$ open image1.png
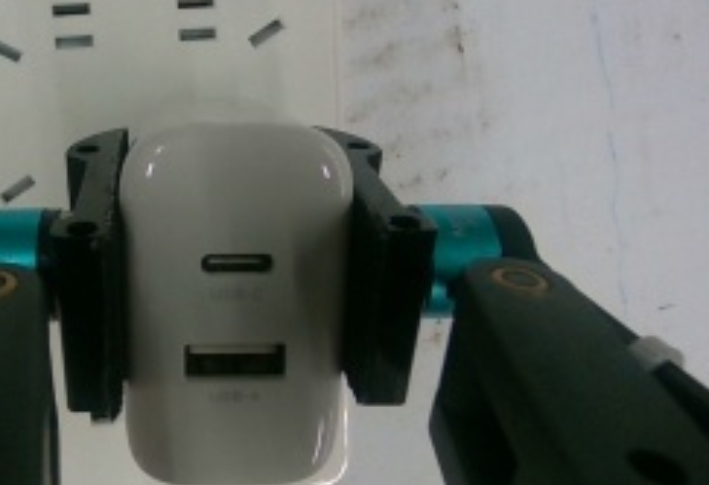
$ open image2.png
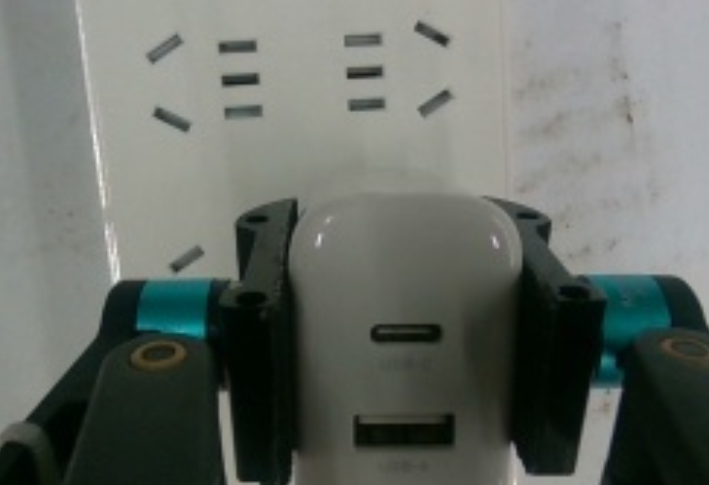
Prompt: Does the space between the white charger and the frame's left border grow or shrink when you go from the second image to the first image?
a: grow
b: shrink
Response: b

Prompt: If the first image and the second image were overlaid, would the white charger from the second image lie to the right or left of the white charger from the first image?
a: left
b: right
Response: b

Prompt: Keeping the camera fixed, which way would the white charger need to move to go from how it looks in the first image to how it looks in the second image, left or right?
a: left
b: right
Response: b

